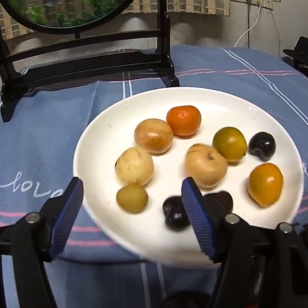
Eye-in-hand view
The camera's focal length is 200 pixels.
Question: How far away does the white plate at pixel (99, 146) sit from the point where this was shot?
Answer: Roughly 0.228 m from the viewpoint.

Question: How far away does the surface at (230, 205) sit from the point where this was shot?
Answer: Roughly 0.159 m from the viewpoint.

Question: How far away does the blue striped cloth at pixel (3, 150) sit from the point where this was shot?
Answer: Roughly 0.229 m from the viewpoint.

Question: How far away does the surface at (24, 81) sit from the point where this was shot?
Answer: Roughly 0.330 m from the viewpoint.

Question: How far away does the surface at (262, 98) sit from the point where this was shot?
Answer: Roughly 0.320 m from the viewpoint.

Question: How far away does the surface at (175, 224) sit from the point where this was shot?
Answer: Roughly 0.153 m from the viewpoint.

